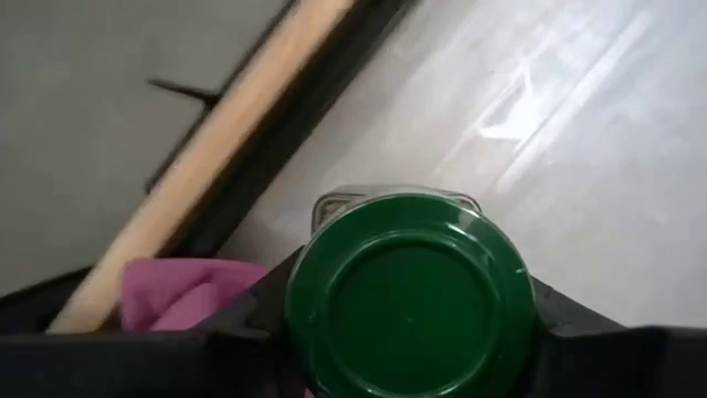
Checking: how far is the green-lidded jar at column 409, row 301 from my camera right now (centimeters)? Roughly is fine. 7cm.
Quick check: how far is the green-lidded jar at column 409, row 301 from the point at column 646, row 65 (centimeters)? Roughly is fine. 19cm.
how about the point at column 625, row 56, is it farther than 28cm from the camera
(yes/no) No.
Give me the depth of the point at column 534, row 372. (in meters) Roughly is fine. 0.06m.
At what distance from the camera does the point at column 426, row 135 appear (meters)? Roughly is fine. 0.18m.
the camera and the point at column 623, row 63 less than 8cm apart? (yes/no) No.
